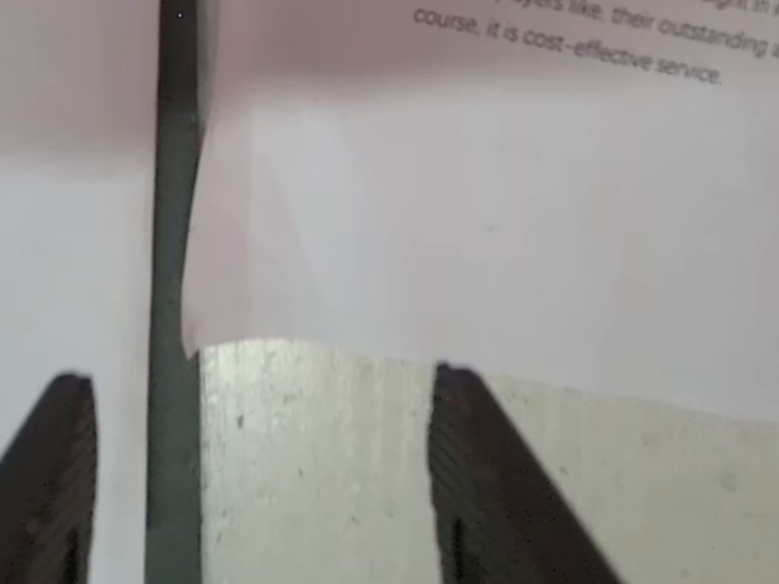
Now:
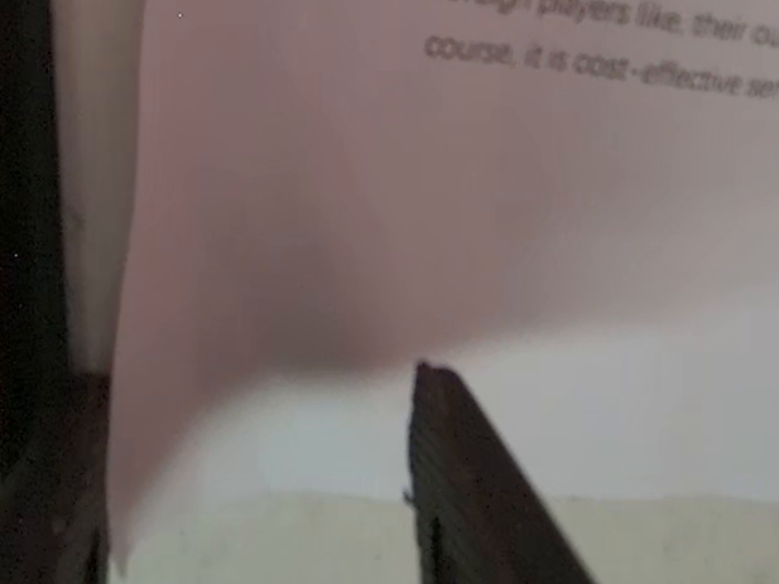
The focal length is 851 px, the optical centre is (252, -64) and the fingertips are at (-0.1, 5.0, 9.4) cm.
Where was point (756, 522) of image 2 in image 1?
[722, 430]
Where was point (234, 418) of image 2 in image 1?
[287, 284]
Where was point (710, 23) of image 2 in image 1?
[625, 14]
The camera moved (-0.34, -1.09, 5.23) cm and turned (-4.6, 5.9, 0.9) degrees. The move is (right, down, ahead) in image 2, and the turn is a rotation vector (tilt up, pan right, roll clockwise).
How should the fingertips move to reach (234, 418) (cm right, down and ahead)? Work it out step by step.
Match in image 1: (287, 284)
Lens distortion: small
With the camera's turn undone = (287, 284) rotated by (4.6, -5.9, -0.9) degrees = (204, 207)
Parallax in y = 207 - 418 = -211 px
Pixels from centre = 207 - (-64) = 271 px
Depth = (focal length * move down - pixels from centre * move ahead) / parallax = (851 * (-1.09) - 271 * 5.23) / (-211) = (-927.59 - 1417.33) / (-211) = -2344.92 / (-211) = 11.1 cm
Right of the camera ≈ -0.2 cm
Down from the camera ≈ 5.9 cm
From the fingertips = (right, down, depth) - fingertips = (-0.2, 5.9, 11.1) - (-0.1, 5.0, 9.4) = (-0.1, 0.9, 1.7) cm
Is that point where the fingertips would close? maybe
